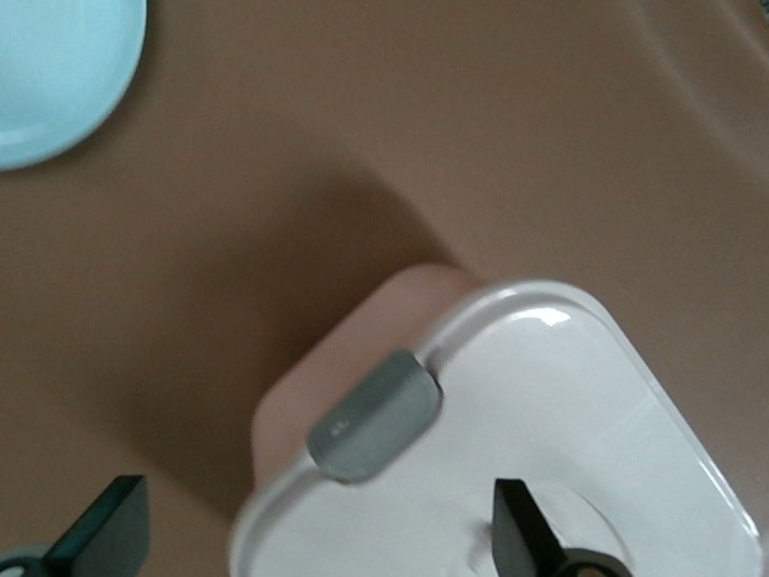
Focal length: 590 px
<question>How far ahead along the tool axis is the light blue plate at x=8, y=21 from the TCP? Measure in mm.</question>
<answer>Around 161 mm</answer>
<question>Looking at this wrist-camera photo, should the end effector go up or down to be pointed right at the light blue plate?</question>
<answer>Up</answer>
<question>What's the left-right separation from the fingertips to the light blue plate? Measure in mm.</question>
<answer>175 mm left</answer>
